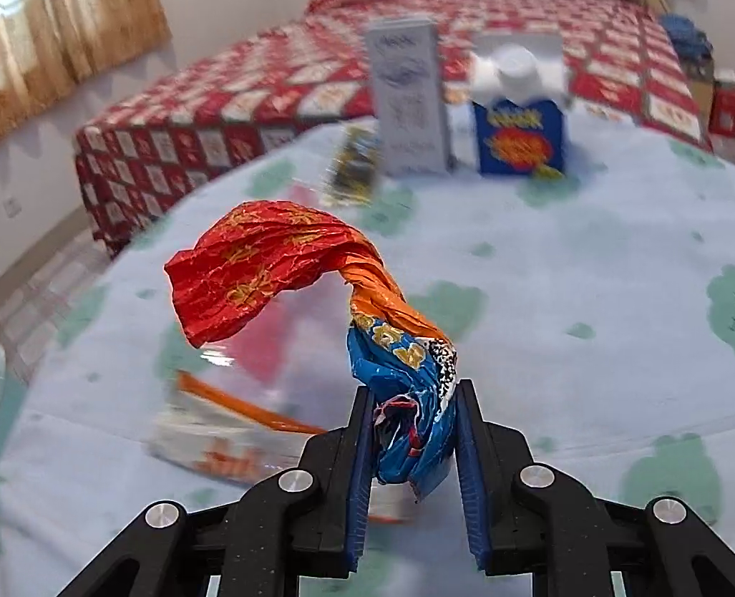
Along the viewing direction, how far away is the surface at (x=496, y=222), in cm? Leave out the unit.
28.8
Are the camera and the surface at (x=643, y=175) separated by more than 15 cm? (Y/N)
Y.
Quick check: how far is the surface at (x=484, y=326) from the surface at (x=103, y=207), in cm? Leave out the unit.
153.9
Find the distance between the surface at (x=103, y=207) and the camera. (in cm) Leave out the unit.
134.4
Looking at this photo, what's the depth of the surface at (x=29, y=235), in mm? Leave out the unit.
1771
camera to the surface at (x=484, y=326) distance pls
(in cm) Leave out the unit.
22.6
